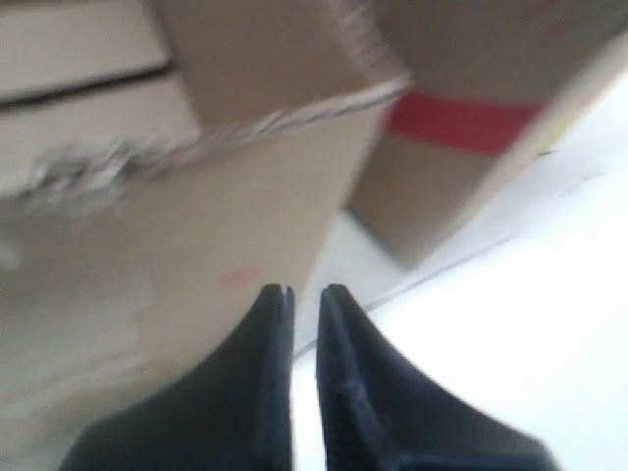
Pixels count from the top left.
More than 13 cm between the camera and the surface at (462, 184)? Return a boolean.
true
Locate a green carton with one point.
I'd need a view that shows the green carton, and this one doesn't.
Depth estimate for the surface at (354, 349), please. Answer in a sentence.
From where the picture was taken, the surface at (354, 349) is about 8.4 cm away.
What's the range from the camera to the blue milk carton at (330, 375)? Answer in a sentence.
I don't see the blue milk carton anywhere in the frame.
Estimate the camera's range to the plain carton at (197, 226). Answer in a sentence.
The estimated depth of the plain carton at (197, 226) from the camera is 14.1 cm.
